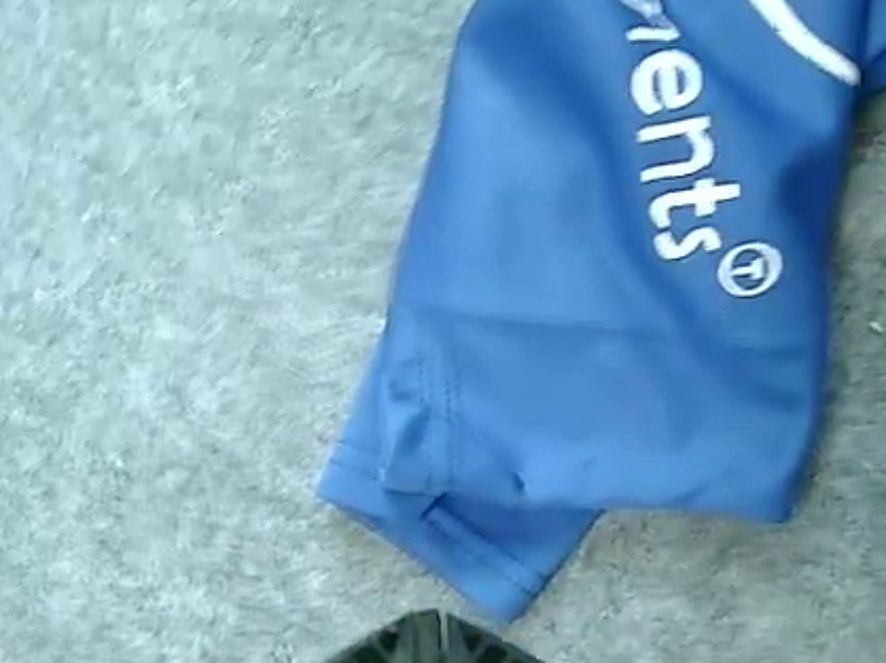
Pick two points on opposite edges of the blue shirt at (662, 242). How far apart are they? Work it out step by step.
True size ≈ 10.5 cm
Endpoints: (436, 139), (829, 319)
Apparent size = sqrt((829 - 436)^2 + (319 - 139)^2) = 432 px
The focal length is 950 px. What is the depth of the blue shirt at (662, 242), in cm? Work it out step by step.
Depth = focal length * true size / apparent size = 950 * 10.5 / 432 = 23.1 cm
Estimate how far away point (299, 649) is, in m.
0.283
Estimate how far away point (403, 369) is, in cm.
25.0
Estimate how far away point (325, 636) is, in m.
0.281
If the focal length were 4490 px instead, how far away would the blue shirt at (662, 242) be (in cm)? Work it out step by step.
Depth = focal length * true size / apparent size = 4490 * 10.5 / 432 = 109.1 cm
